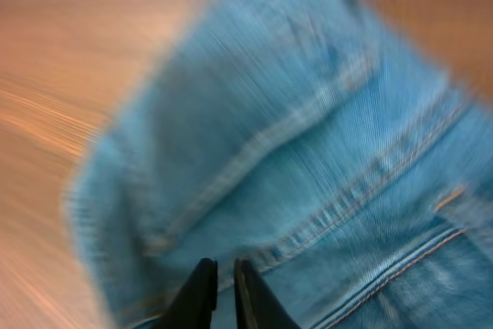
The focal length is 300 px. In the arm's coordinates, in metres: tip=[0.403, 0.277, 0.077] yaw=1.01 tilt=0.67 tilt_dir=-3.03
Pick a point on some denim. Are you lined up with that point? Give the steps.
Denim: at (301, 137)
Where the gripper would land, going straight down: (292, 233)
Offset right in the image ≈ 0.006 m
Offset up in the image ≈ 0.057 m
Image right, in the arm's axes = (cos(yaw), sin(yaw)) = (cos(1.01), sin(1.01)) = (0.532, 0.847)
Image up, in the arm's axes = (-sin(yaw), cos(yaw)) = (-0.847, 0.532)
Move = offset right × image right + offset up × image up = 0.006 × (0.532, 0.847) + 0.057 × (-0.847, 0.532) = (-0.045, 0.035) m
Goal = tip + move = (0.403, 0.277) + (-0.045, 0.035) = (0.358, 0.312) m
Distance to move = √((-0.045)² + 0.035²) = 0.057 m
Lined up (within 0.02 m)? 0.057 ≥ 0.02, so no
